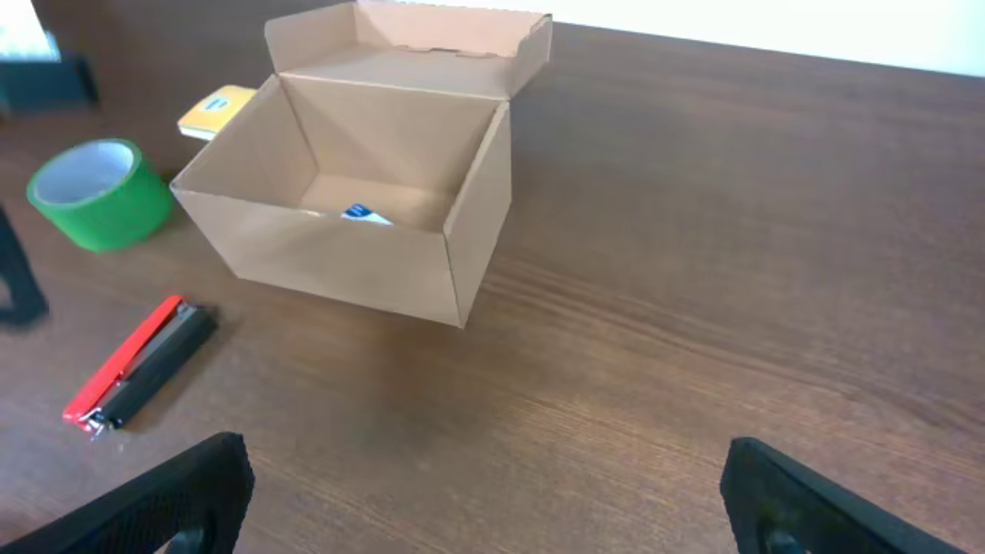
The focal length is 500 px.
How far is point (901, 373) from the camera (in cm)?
31.9
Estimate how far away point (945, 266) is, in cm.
36.6
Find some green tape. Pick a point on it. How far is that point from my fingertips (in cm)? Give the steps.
Where the fingertips would meet: pixel (487, 458), depth ≈ 9.5 cm
Green tape: pixel (120, 214), depth ≈ 41.3 cm
Forward = object depth − fingertip depth = 41.3 − 9.5 = 31.8 cm
Right of the fingertips ≈ -30.7 cm
Down from the fingertips ≈ -8.5 cm
Straight-line distance = √(forward² + right² + down²) = √(31.8² + (-30.7)² + (-8.5)²) = 45.0 cm
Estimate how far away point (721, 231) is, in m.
0.400
